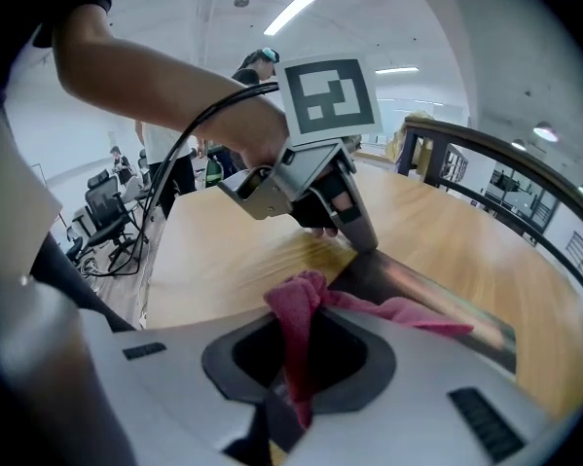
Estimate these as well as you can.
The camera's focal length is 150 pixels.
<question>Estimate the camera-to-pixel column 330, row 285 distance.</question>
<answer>Approx. 0.136 m.</answer>
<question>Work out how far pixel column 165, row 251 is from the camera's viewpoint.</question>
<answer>Approx. 0.191 m.</answer>
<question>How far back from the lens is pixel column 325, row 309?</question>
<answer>Approx. 0.089 m.</answer>
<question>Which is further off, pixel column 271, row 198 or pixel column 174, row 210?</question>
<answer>Pixel column 174, row 210.</answer>
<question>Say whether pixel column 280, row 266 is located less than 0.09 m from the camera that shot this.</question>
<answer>No.</answer>
